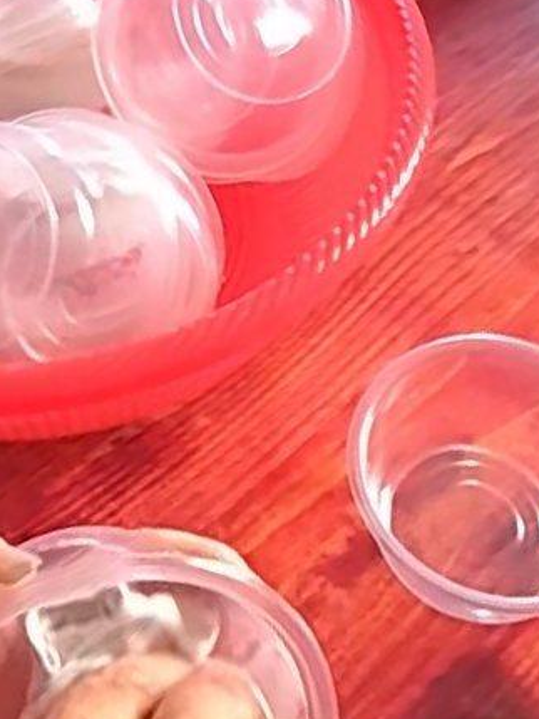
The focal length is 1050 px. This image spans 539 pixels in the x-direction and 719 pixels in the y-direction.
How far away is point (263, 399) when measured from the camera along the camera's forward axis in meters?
0.491

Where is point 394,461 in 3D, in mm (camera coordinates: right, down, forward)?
(55, 43, 469)

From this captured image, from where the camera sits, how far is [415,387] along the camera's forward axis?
49.0 centimetres

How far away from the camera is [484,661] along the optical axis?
1.403ft

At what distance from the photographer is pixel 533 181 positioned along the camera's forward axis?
1.880ft

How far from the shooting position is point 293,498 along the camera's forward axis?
46.4 cm

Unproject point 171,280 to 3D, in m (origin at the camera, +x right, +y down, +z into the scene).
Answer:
(-0.041, -0.034, 0.445)

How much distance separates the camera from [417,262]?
53.6 cm

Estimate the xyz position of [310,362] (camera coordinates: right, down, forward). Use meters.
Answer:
(0.020, 0.000, 0.504)

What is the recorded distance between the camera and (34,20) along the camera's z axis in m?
0.497

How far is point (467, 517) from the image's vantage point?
46.0cm

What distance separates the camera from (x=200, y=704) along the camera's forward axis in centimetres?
26.1
